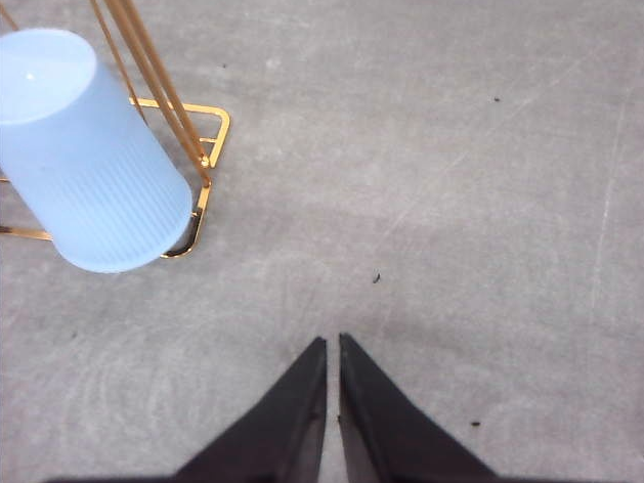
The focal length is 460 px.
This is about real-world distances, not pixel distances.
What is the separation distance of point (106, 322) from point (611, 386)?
31.0 centimetres

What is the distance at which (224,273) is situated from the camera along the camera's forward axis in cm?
31.0

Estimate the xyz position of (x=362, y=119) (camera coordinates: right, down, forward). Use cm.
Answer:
(3.2, -9.6, 36.3)

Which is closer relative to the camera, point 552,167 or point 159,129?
point 552,167

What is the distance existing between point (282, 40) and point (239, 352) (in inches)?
10.63

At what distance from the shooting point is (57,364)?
28.8 cm

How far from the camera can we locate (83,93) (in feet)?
0.63

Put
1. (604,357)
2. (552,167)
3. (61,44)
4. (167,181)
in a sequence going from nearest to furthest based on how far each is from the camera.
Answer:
1. (61,44)
2. (167,181)
3. (604,357)
4. (552,167)

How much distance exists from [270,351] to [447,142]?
0.20m

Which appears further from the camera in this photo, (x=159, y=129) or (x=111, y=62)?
(x=111, y=62)

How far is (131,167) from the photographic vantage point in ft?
0.74

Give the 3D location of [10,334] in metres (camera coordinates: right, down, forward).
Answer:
(-0.196, 0.058, 0.297)

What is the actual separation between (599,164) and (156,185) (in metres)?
0.31

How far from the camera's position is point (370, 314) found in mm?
294

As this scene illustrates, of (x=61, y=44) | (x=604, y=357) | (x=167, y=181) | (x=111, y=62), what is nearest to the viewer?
(x=61, y=44)

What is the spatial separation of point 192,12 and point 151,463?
0.37m

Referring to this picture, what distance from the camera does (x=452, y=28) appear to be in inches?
15.90

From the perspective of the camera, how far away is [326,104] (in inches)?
14.60

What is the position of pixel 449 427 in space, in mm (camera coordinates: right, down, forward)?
(73, 106, 264)

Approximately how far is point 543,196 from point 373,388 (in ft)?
0.93

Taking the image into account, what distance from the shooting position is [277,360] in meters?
0.28

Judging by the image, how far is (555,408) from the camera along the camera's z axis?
0.871 feet

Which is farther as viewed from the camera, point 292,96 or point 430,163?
point 292,96
